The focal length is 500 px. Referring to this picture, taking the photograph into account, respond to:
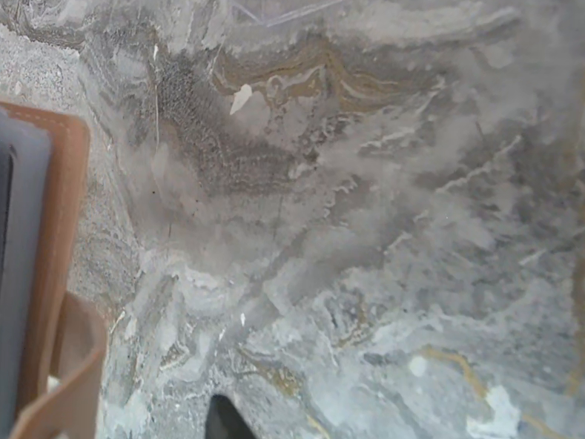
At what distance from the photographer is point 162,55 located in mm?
232

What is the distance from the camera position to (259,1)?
20.0cm

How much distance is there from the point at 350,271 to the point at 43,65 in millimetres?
245

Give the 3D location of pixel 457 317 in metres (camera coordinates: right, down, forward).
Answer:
(0.038, 0.022, 0.160)

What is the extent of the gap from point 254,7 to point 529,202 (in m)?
0.110

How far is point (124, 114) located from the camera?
0.247 metres

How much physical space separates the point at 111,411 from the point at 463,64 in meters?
0.196

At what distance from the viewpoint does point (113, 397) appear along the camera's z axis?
0.237m

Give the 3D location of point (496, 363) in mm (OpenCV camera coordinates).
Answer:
(45, 31, 155)

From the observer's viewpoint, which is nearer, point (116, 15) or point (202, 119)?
point (202, 119)

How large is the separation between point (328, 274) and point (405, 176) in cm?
3.7

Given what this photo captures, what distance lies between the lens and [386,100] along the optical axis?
0.172 meters

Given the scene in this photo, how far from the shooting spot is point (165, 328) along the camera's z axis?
0.220 meters

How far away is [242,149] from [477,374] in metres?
0.096

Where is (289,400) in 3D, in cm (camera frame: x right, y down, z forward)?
(-0.4, 5.5, 18.6)

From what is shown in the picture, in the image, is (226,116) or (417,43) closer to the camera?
(417,43)

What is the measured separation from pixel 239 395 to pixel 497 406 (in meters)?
0.079

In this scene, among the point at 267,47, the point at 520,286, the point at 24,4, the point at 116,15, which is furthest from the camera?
the point at 24,4

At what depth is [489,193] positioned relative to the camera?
157 millimetres

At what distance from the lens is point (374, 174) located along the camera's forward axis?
0.173m

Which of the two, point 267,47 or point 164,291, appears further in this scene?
point 164,291

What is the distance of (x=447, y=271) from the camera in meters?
0.162

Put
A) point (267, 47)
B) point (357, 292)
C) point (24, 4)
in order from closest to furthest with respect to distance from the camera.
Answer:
point (357, 292) → point (267, 47) → point (24, 4)
